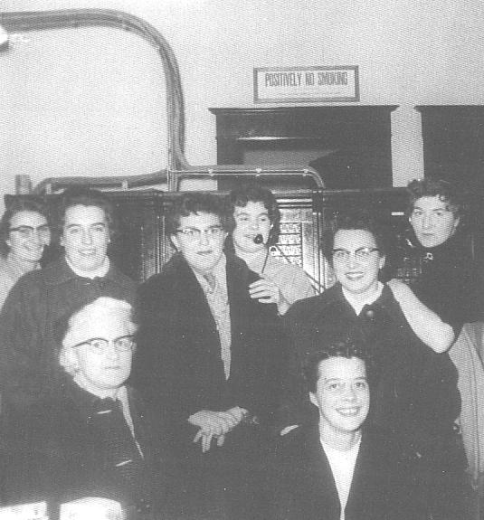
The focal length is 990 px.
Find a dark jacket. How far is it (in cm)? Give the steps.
Location: (198, 353)
Edges: (173, 259), (227, 409)
Size in the image = √((227 − 173)² + (409 − 259)²) = 159 px
Real size ≈ 43.5 cm
Distance from the camera = focal length × real size ÷ size in the image = 990 × 43.5 ÷ 159 = 270.8 cm
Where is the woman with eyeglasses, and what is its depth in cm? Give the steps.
Location: (90, 423)
Edges: (85, 501), (98, 298)
Size in the image = √((98 − 85)² + (501 − 298)²) = 203 px
Real size ≈ 46.9 cm
Distance from the camera = focal length × real size ÷ size in the image = 990 × 46.9 ÷ 203 = 228.7 cm
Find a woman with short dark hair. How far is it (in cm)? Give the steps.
Location: (258, 248)
Edges: (240, 187), (288, 308)
Size in the image = √((288 − 240)² + (308 − 187)²) = 130 px
Real size ≈ 37.9 cm
Distance from the camera = focal length × real size ÷ size in the image = 990 × 37.9 ÷ 130 = 288.6 cm
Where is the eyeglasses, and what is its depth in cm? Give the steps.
Location: (106, 343)
Edges: (71, 347), (135, 343)
Size in the image = √((135 − 71)² + (347 − 343)²) = 64 px
Real size ≈ 15.1 cm
Distance from the camera = focal length × real size ÷ size in the image = 990 × 15.1 ÷ 64 = 233.6 cm
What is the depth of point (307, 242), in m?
3.191
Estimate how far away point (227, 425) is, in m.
2.643
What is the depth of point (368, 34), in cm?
426.8
